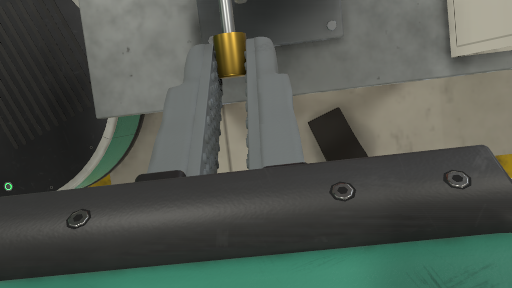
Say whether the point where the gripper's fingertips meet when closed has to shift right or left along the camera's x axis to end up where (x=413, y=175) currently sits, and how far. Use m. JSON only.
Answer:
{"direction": "right", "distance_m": 0.039}

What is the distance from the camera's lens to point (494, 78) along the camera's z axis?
111.6 cm

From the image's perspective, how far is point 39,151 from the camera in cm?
90.8

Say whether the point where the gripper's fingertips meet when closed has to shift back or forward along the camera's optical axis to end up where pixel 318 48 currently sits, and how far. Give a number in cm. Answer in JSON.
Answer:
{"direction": "forward", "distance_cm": 23.3}

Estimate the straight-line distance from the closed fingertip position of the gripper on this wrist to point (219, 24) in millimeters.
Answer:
243

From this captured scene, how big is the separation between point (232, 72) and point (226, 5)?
0.03 metres

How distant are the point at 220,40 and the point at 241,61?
0.01 m

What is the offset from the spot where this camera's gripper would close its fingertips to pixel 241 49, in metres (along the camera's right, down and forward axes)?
(0.004, -0.003, -0.012)

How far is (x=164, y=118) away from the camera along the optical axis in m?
0.12

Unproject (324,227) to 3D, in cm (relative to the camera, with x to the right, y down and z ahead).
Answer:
(1.2, 1.4, 6.8)

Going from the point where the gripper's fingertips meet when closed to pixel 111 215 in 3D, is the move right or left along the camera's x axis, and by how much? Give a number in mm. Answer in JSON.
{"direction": "left", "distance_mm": 19}

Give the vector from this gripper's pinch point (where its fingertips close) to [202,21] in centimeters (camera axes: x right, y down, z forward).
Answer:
(-4.3, -8.7, 22.7)

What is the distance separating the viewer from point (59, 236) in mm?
73

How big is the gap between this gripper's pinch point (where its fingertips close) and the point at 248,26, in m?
0.24

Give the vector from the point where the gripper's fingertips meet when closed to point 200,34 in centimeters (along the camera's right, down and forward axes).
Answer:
(-4.7, -7.7, 23.6)

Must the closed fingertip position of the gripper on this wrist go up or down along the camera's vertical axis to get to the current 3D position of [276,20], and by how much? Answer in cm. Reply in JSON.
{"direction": "up", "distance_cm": 8.7}

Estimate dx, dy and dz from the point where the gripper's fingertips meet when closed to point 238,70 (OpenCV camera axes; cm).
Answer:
(0.3, 0.5, -1.2)

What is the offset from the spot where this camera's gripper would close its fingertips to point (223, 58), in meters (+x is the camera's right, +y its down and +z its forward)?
(-0.003, 0.001, -0.012)

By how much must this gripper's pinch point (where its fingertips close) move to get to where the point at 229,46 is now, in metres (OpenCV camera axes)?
(-0.001, -0.003, -0.013)
